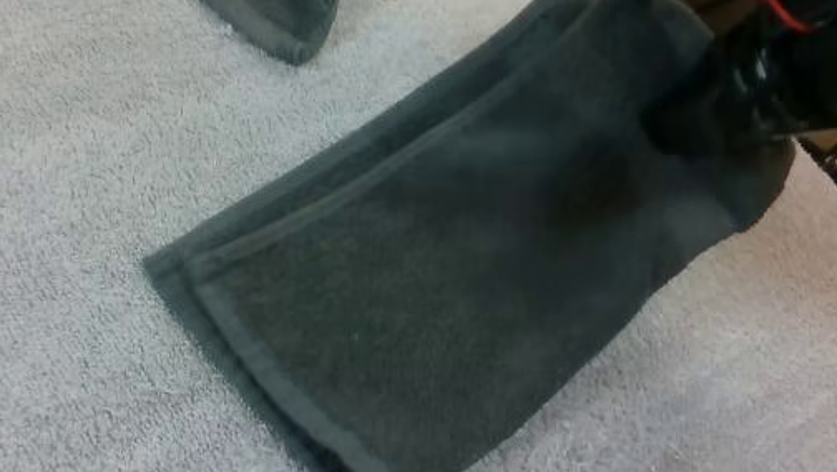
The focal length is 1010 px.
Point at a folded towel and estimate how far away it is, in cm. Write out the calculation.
Position in the image: (460, 290)
Edges: (393, 106), (583, 365)
Size in pixels = sqrt((583 - 393)**2 + (365 - 106)**2) = 321 px
Real size ~ 14.8 cm
Distance from the camera = focal length * real size / size in pixels = 1010 * 14.8 / 321 = 46.6 cm
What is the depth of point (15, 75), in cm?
41.6
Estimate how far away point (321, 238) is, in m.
0.43
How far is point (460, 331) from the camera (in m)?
0.44
